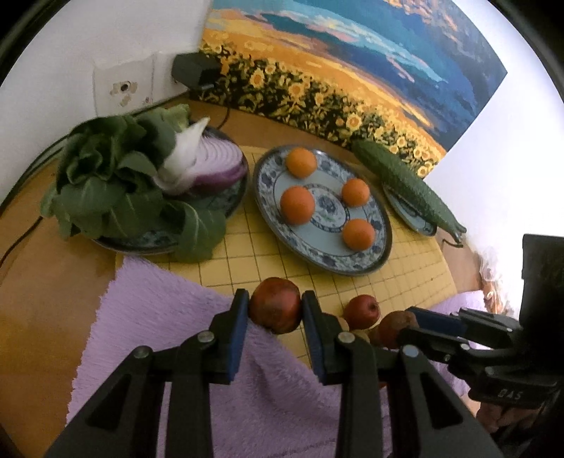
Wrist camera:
Question: In terms of depth, which comes first from the camera: pixel column 455, row 207 or pixel column 397, row 143? Reply in plain English.
Answer: That would be pixel column 397, row 143.

Question: How far from the camera would you say pixel column 151, row 239 is? Give it in mm. Reply in plain English.
Answer: 146 millimetres.

Question: Please identify which of pixel column 159, row 72 and pixel column 337, row 142 is nearest the camera. Reply in plain English.
Answer: Closer: pixel column 159, row 72

Question: What's the camera's distance to pixel column 101, row 285? Give it in mm. Reply in plain English.
Answer: Roughly 126 millimetres.

Question: camera to pixel column 246, row 61 distance pls
Give it in mm. Reply in plain English.
Answer: Roughly 238 millimetres from the viewpoint.

